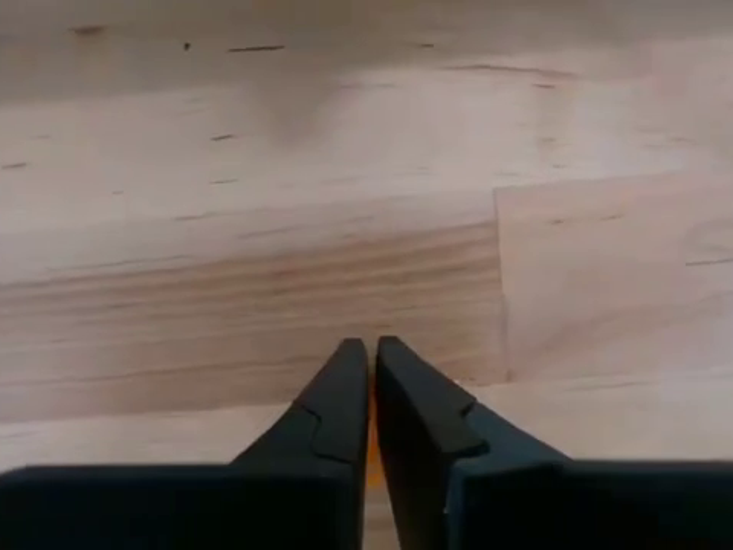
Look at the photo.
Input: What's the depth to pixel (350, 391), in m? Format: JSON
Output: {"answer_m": 0.078}
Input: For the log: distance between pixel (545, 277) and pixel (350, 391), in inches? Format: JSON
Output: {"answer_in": 2.1}
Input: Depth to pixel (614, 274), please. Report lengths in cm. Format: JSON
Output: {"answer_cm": 11.0}
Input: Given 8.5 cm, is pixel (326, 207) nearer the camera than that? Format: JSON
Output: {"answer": false}
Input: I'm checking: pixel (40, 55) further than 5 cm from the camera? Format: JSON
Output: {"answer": true}
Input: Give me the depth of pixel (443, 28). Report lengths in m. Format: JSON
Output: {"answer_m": 0.106}
